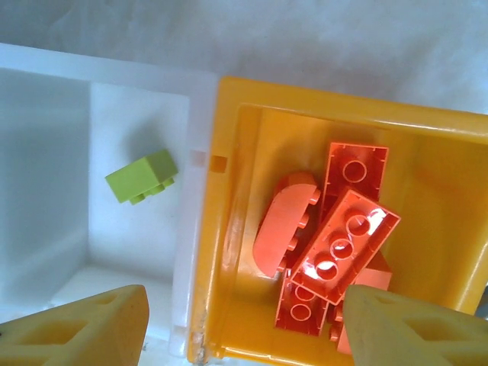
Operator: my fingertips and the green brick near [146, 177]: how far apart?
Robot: Roughly 11cm
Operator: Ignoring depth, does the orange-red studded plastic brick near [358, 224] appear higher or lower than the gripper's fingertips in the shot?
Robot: Higher
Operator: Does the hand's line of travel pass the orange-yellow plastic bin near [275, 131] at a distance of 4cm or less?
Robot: Yes
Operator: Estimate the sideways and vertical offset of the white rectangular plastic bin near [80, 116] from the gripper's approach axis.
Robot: Left: 11cm / up: 3cm
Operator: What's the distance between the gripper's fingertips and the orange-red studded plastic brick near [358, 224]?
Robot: Roughly 10cm
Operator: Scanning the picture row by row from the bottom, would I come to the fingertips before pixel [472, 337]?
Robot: No
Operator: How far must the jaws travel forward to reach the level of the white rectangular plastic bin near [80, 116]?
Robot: Roughly 13cm
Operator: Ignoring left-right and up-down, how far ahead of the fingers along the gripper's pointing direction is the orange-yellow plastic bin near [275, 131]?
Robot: Roughly 12cm
